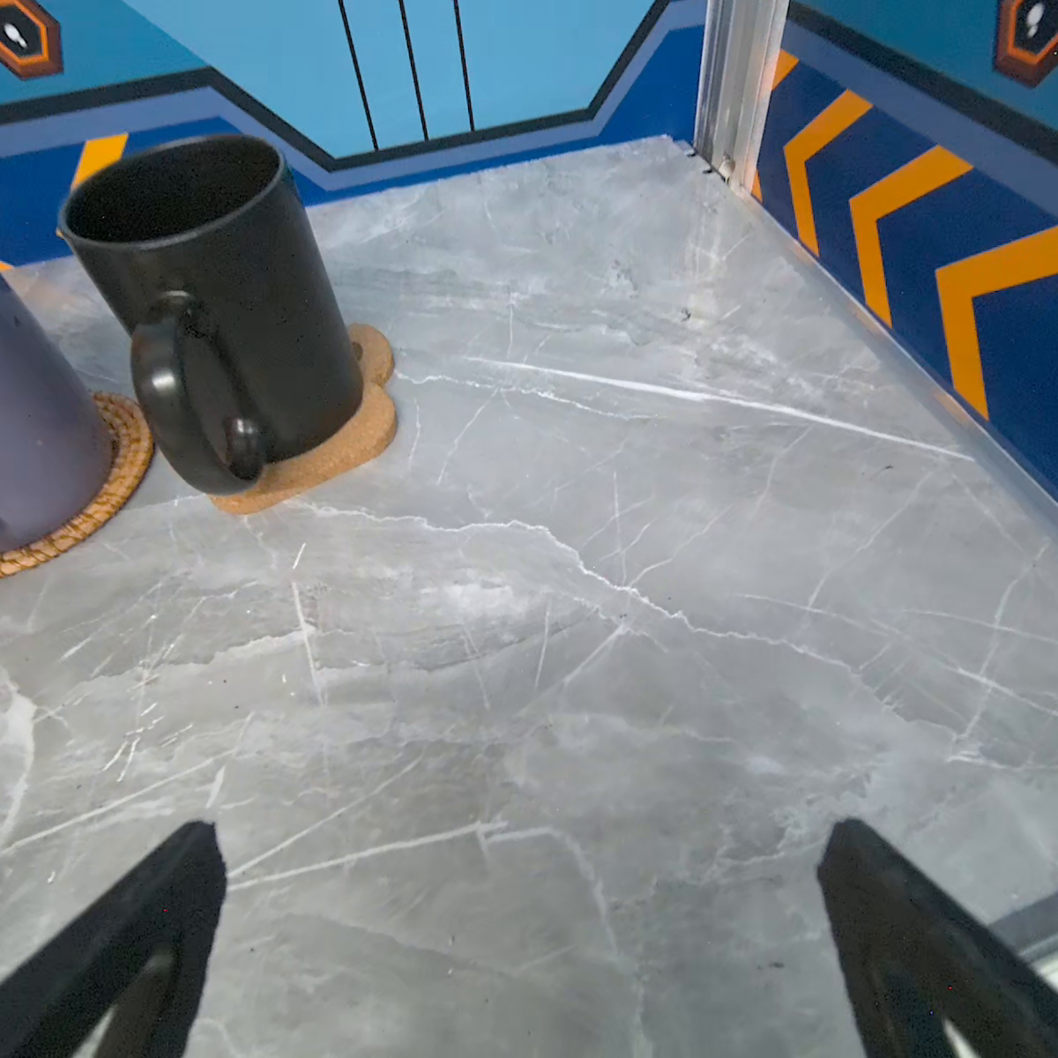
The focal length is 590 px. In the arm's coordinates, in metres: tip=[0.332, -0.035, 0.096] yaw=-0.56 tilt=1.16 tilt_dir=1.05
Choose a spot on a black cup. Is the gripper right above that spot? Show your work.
Black cup: at (171, 270)
Where the gripper would land: (551, 926)
Gap right in the picture ≈ -0.114 m
Gap up in the picture ≈ 0.162 m
Picture right, in the arm's axes = (cos(yaw), sin(yaw)) = (cos(-0.56), sin(-0.56)) = (0.847, -0.531)
Picture up, in the arm's axes = (-sin(yaw), cos(yaw)) = (0.531, 0.847)
Move = gap right * picture right + gap up * picture up = -0.114 * (0.847, -0.531) + 0.162 * (0.531, 0.847) = (-0.011, 0.198) m
Target = tip + move = (0.332, -0.035) + (-0.011, 0.198) = (0.321, 0.163) m
Distance to move = sqrt((-0.011)^2 + 0.198^2) = 0.198 m
Lined up (within 0.02 m)? 0.198 >= 0.02, so no
